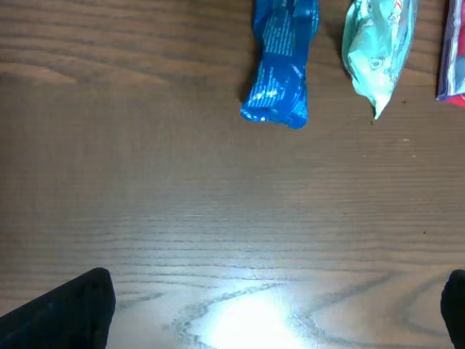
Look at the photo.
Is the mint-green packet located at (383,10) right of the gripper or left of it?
right
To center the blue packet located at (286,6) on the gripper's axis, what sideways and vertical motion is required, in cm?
right: 0.8 centimetres, then up: 6.6 centimetres
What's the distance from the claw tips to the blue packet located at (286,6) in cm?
about 24.3 centimetres
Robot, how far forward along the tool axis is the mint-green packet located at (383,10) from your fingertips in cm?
about 23.5 centimetres
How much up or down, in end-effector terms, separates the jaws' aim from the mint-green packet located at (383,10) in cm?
up: 6.4 centimetres
